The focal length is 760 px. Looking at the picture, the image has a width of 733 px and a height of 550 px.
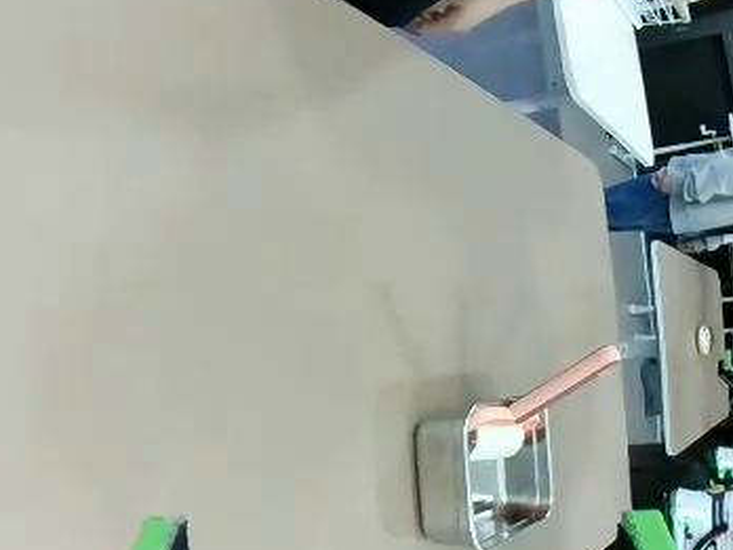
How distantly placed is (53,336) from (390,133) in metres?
0.387

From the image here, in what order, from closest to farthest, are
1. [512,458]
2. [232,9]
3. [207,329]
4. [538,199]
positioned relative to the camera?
[207,329] → [232,9] → [512,458] → [538,199]

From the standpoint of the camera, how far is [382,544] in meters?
0.575

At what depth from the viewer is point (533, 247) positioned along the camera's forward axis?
915 mm

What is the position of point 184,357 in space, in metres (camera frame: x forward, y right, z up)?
(0.441, -0.107, -0.048)

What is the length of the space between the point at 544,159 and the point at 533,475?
44.6cm

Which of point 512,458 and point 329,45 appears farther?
point 512,458

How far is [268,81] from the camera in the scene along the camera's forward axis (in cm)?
54.2

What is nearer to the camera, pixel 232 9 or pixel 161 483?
pixel 161 483

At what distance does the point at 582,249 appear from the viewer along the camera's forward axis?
1.080m

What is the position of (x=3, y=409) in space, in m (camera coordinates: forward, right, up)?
(0.338, -0.176, -0.063)

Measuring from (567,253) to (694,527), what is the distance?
4.366ft

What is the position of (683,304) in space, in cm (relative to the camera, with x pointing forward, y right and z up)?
(220.8, 96.8, -8.2)

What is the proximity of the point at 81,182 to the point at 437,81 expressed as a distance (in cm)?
45.4

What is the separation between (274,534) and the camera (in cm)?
48.0

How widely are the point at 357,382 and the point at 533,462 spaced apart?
257mm

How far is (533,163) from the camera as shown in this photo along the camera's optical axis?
96.3 cm

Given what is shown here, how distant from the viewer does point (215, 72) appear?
0.496 meters

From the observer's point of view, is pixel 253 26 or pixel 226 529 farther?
pixel 253 26

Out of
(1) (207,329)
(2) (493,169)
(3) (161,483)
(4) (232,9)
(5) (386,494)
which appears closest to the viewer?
(3) (161,483)

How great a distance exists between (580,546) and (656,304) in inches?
48.59

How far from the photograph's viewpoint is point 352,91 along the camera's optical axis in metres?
0.632

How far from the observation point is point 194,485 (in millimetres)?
431
